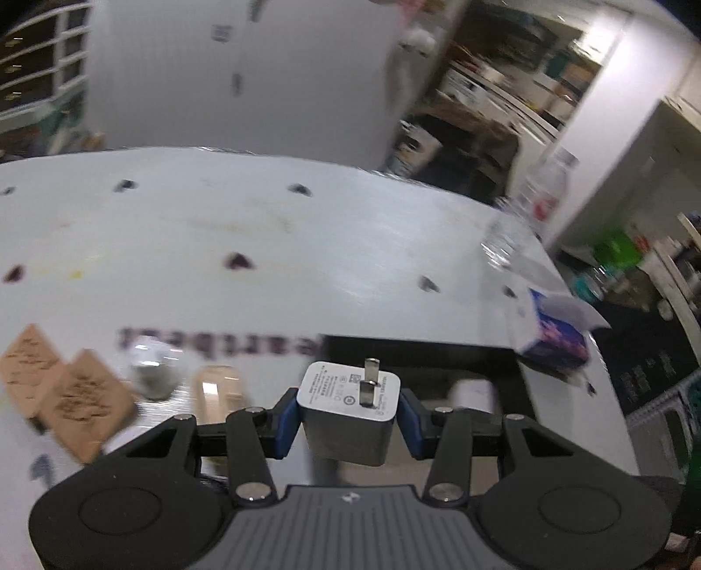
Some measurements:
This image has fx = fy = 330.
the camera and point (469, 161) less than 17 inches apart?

no

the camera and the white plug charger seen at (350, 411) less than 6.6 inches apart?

yes

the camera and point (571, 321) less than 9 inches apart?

no

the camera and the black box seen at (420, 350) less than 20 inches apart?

yes

